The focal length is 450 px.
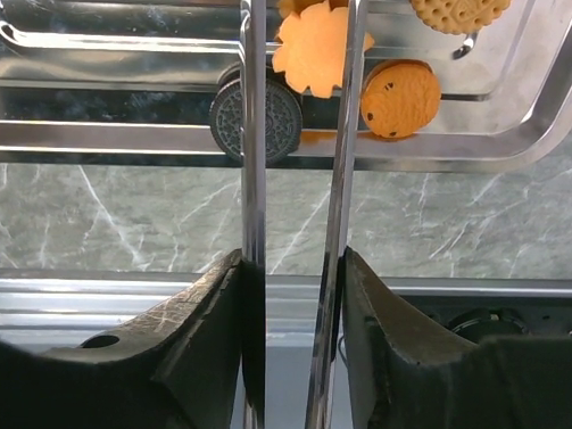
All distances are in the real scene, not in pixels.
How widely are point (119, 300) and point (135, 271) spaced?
0.136 ft

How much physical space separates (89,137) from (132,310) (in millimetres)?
173

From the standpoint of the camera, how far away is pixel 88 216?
296 millimetres

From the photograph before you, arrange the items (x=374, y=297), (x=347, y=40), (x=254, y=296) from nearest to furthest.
(x=374, y=297) < (x=254, y=296) < (x=347, y=40)

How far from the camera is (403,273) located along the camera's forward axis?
0.338 m

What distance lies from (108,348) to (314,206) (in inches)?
8.77

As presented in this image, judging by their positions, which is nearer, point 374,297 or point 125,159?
point 374,297

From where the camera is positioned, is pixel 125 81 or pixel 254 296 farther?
pixel 125 81

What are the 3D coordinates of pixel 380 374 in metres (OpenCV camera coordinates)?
(0.014, 0.023, 0.064)

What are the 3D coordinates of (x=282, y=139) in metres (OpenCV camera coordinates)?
(-0.002, -0.038, 0.226)

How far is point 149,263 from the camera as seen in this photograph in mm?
328

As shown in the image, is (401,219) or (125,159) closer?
(125,159)

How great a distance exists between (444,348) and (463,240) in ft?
0.862

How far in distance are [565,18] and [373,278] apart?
0.176m

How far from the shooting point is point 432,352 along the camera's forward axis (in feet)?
0.219

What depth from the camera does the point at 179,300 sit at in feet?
0.335

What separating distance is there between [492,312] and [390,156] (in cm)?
19.0

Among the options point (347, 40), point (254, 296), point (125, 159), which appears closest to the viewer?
point (254, 296)

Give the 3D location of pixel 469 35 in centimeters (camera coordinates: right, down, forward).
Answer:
(8.8, -8.6, 20.7)

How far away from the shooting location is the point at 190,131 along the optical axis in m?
0.245

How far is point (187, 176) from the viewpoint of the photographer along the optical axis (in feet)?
0.890

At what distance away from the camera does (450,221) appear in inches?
11.71

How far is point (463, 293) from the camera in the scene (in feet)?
1.160
